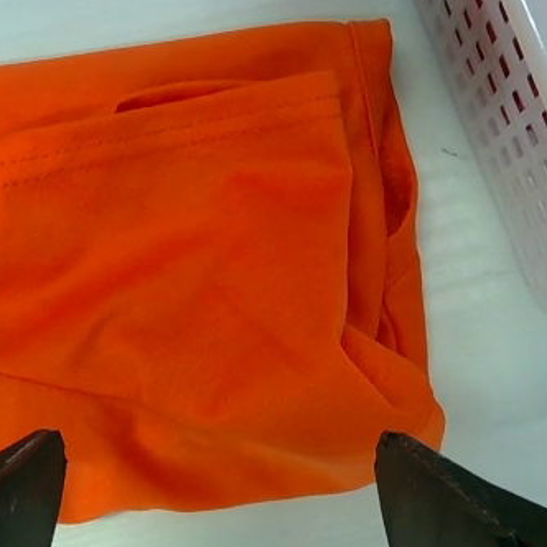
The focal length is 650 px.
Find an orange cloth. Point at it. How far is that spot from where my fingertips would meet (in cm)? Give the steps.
Where the fingertips would meet: at (216, 446), depth ≈ 14.9 cm
Orange cloth: at (144, 251), depth ≈ 20.2 cm
Ahead = object depth − fingertip depth = 20.2 − 14.9 = 5.3 cm
Right of the fingertips ≈ -2.3 cm
Down from the fingertips ≈ -5.3 cm
Total distance = √(ahead² + right² + down²) = √(5.3² + (-2.3)² + (-5.3)²) = 7.8 cm
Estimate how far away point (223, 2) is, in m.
0.239
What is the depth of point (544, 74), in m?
0.141
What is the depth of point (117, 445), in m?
0.196
